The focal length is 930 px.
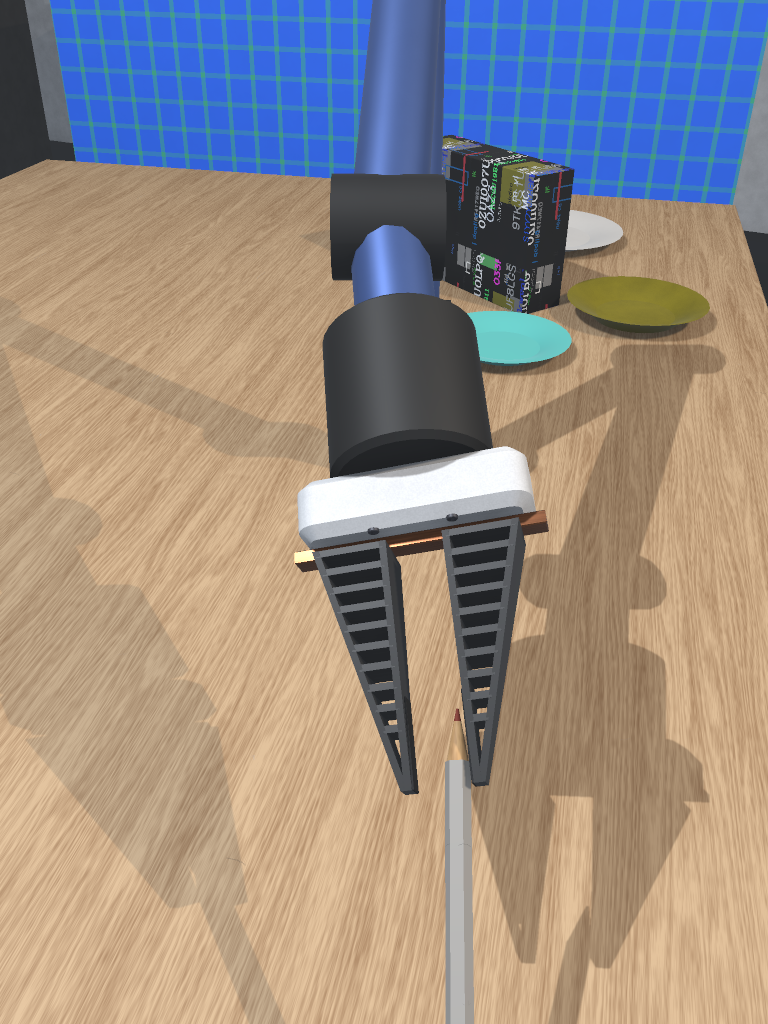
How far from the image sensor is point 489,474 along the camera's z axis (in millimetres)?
390

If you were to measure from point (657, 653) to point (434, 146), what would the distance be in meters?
0.373

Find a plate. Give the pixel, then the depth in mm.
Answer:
(638,303), 1082 mm

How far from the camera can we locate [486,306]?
42.57 inches

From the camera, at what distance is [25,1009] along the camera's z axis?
0.393 meters

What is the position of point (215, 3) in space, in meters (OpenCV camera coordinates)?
(-0.285, -0.860, 1.581)

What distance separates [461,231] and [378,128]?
2.058 feet

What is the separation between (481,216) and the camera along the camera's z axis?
1.059m

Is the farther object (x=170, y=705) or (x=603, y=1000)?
(x=170, y=705)

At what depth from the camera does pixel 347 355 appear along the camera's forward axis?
1.363ft

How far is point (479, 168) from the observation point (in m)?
1.037

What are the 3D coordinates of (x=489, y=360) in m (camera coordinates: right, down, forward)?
(0.103, -0.149, 0.917)

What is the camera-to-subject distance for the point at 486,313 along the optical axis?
102.3cm

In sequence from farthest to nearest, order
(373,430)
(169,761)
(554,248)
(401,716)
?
1. (554,248)
2. (169,761)
3. (373,430)
4. (401,716)

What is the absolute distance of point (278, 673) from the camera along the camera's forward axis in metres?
0.565

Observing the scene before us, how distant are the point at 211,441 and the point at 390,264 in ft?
1.294

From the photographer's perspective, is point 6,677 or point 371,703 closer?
point 371,703

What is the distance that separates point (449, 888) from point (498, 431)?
0.534 m
